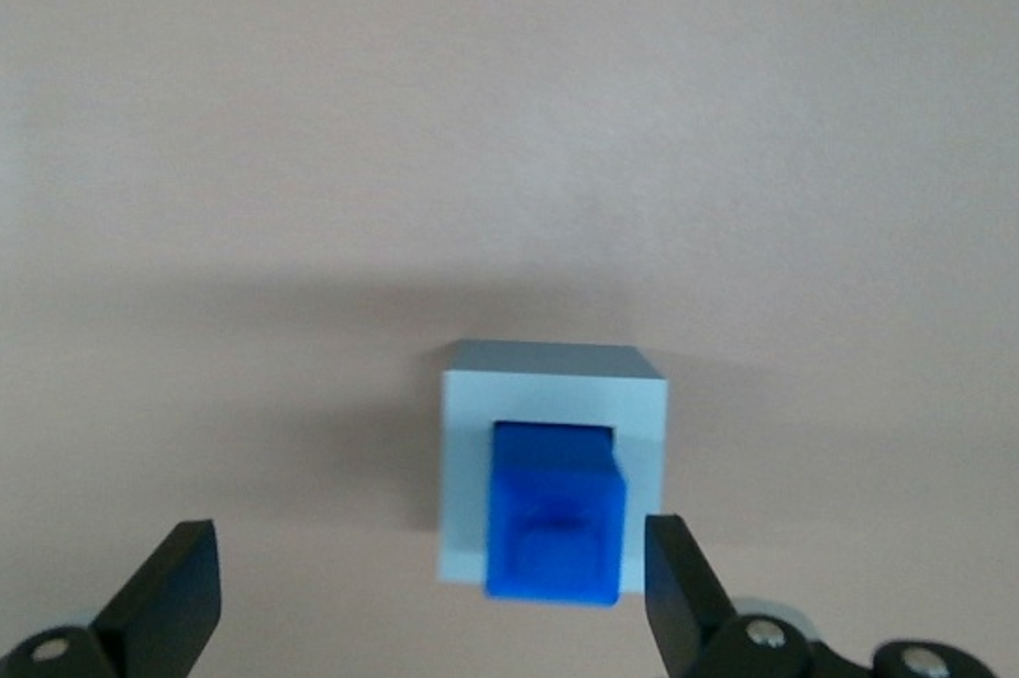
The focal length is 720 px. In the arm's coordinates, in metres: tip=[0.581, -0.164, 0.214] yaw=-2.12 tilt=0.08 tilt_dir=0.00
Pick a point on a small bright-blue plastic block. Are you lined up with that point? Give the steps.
Small bright-blue plastic block: at (556, 507)
Spot straight below the gripper: (477, 371)
Offset right in the image ≈ 0.030 m
Offset up in the image ≈ -0.037 m
Image right, in the arm's axes = (cos(yaw), sin(yaw)) = (cos(-2.12), sin(-2.12)) = (-0.522, -0.853)
Image up, in the arm's axes = (-sin(yaw), cos(yaw)) = (0.853, -0.522)
Move = offset right × image right + offset up × image up = 0.030 × (-0.522, -0.853) + (-0.037) × (0.853, -0.522) = (-0.047, -0.006) m
Target = tip + move = (0.581, -0.164) + (-0.047, -0.006) = (0.534, -0.170) m
Distance to move = √((-0.047)² + (-0.006)²) = 0.047 m
Lined up (within 0.02 m)? 0.047 ≥ 0.02, so no
